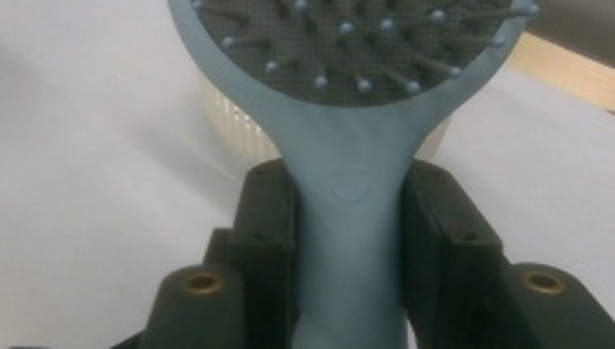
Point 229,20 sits 8.8cm from the camera.
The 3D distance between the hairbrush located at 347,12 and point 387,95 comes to 1.6cm.
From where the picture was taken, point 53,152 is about 28.9cm away.
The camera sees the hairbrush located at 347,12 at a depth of 8.7cm.
